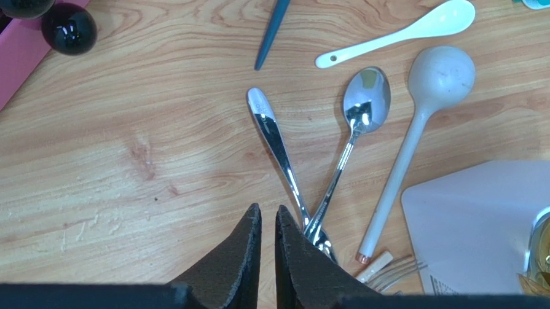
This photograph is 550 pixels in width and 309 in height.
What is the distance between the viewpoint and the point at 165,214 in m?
0.28

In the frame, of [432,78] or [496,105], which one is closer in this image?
[432,78]

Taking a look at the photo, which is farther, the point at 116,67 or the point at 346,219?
the point at 346,219

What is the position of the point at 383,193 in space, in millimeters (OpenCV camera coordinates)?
(84, 30, 309)

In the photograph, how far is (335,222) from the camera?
30.3 centimetres

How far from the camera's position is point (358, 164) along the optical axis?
0.31 meters

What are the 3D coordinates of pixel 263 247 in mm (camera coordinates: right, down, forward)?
(-9, 69, 294)

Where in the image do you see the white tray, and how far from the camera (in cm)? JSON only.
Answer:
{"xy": [499, 207], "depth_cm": 20.6}

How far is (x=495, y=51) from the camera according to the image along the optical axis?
0.33 m

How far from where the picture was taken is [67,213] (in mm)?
272

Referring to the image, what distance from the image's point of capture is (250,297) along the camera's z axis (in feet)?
0.25

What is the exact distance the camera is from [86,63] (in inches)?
10.77

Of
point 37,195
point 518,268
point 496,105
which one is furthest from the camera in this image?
point 496,105

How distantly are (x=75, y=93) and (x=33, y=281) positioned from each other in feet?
0.43

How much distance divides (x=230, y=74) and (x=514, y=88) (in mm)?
231

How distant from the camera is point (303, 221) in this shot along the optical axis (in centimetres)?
29.8

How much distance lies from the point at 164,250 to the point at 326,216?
0.399 ft

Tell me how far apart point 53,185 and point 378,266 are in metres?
0.24
